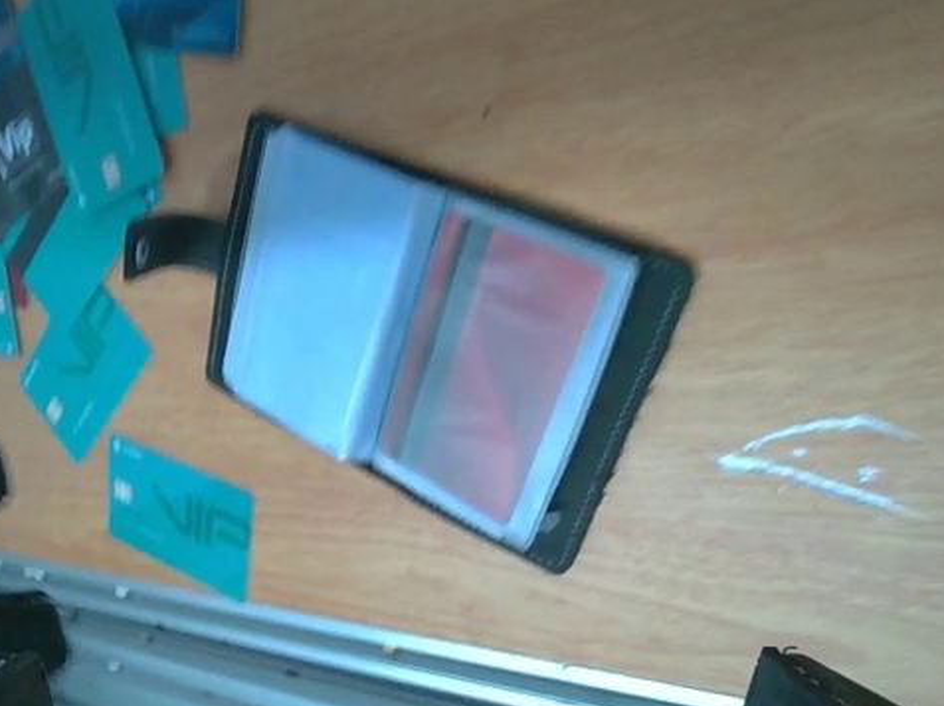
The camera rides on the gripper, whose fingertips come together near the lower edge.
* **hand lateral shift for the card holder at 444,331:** 1.4 centimeters to the right.
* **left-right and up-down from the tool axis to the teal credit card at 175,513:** 9.8 centimeters to the left, 11.3 centimeters down.
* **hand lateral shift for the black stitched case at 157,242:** 8.3 centimeters to the left.
